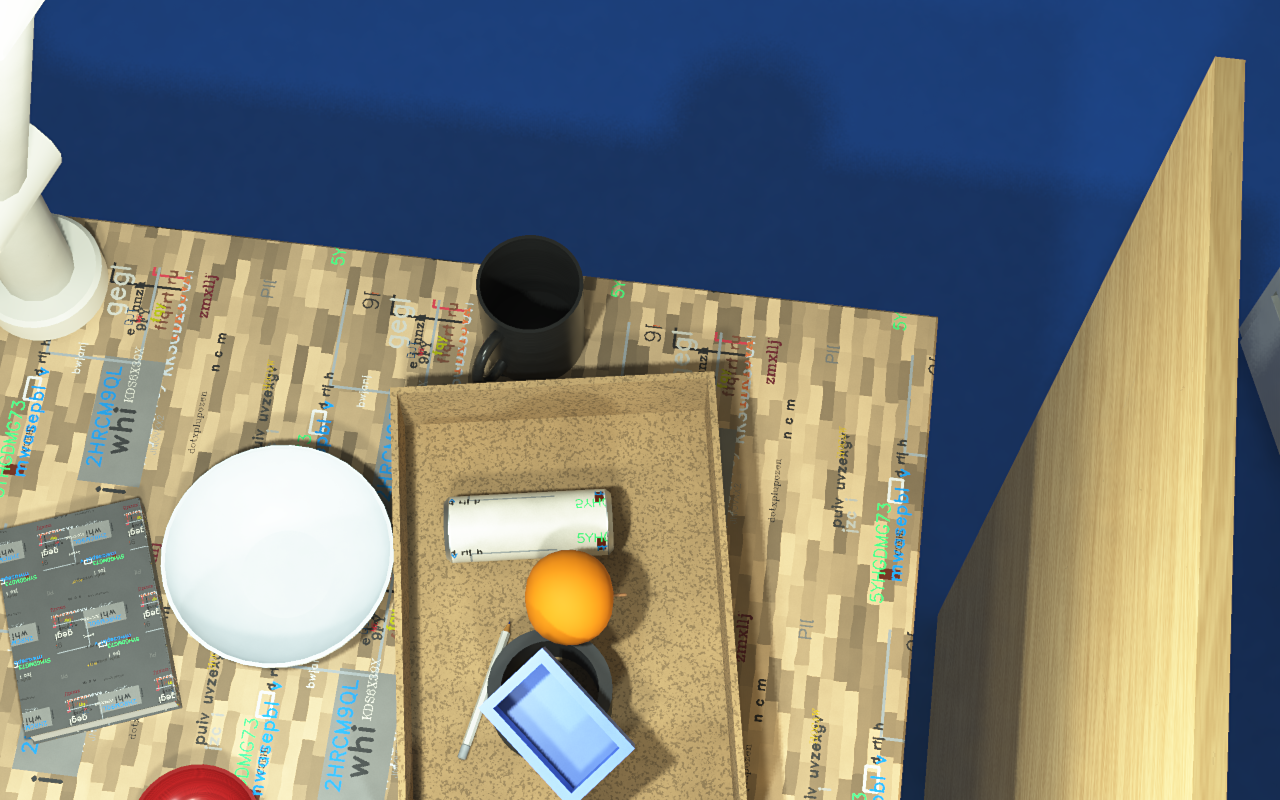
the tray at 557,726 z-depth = 1.70m
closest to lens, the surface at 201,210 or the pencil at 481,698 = The pencil at 481,698
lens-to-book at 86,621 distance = 1.76m
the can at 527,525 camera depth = 1.76m
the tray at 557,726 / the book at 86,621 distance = 0.39m
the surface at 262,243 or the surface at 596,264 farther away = The surface at 596,264
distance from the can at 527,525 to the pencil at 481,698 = 0.14m
